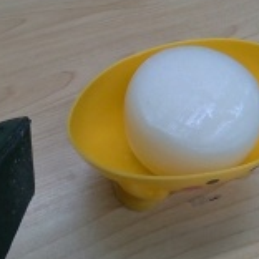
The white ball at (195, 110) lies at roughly 0.158 m from the camera.
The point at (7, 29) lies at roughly 0.264 m from the camera.
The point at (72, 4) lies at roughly 0.284 m from the camera.
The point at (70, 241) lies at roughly 0.188 m from the camera.
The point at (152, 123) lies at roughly 0.159 m from the camera.
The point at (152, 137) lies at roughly 0.160 m from the camera.
